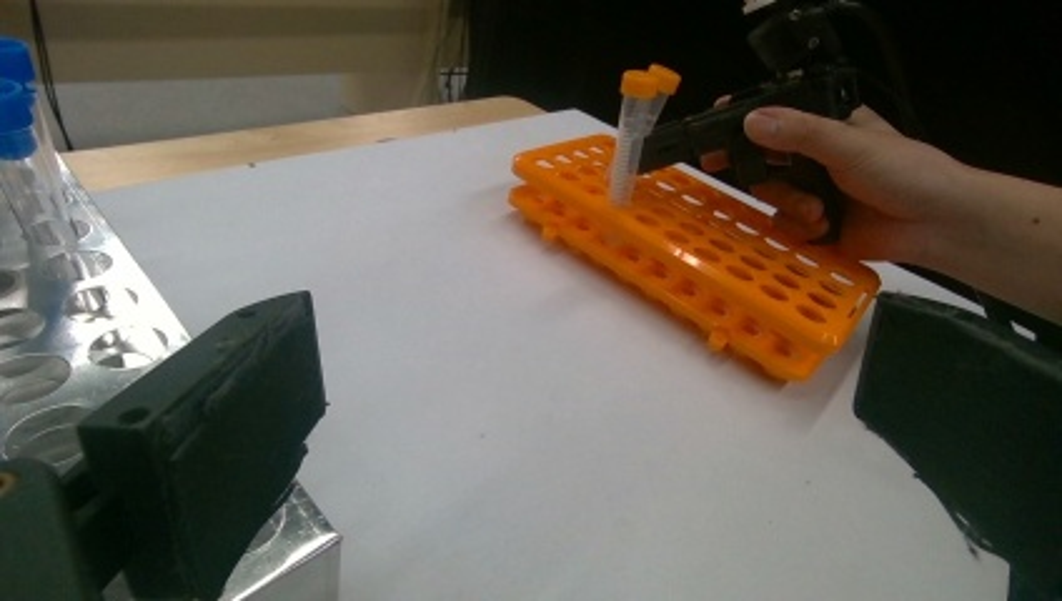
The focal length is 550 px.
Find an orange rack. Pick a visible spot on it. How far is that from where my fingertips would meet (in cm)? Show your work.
Where the fingertips would meet: pixel (579, 309), depth: about 11.2 cm
Orange rack: pixel (772, 294), depth: about 32.0 cm
Ahead = object depth - fingertip depth = 32.0 - 11.2 = 20.8 cm
Right of the fingertips: about 13.3 cm
Down from the fingertips: about -0.6 cm
Distance = sqrt(ahead^2 + right^2 + down^2) = sqrt(20.8^2 + 13.3^2 + (-0.6)^2) = 24.7 cm
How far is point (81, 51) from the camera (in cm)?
120.5
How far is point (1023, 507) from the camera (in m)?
0.066
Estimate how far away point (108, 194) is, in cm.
33.4
